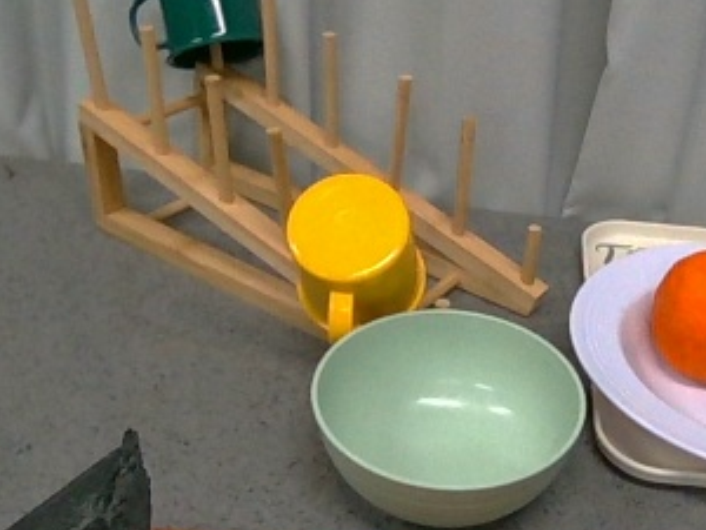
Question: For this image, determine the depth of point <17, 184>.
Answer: Looks like 79.8 centimeters.

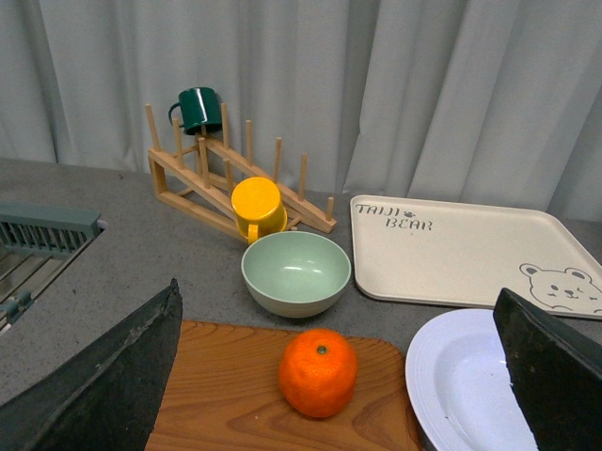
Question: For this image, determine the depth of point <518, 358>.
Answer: Looks like 8.8 centimeters.

